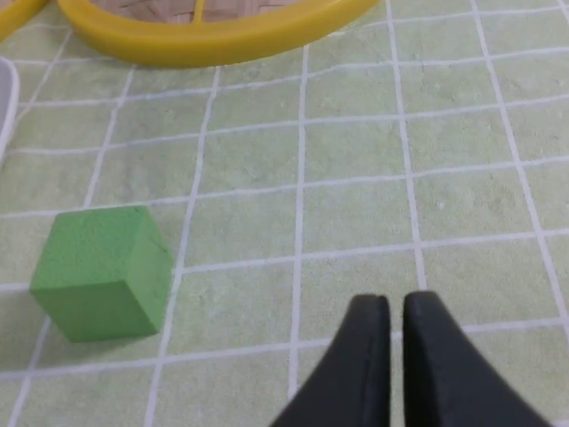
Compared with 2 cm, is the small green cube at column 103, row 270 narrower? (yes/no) No
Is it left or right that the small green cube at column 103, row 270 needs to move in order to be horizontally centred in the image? Right
